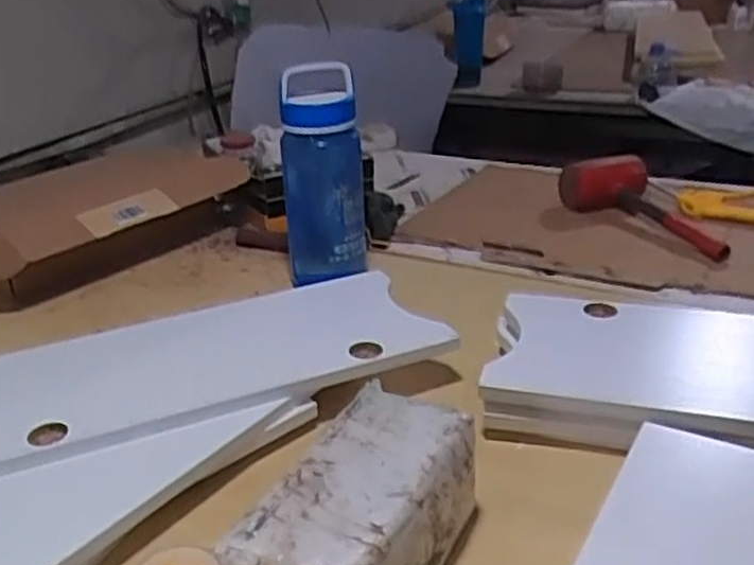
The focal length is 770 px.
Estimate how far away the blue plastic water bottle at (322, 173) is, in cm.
101.3
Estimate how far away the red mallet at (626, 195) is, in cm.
125.4
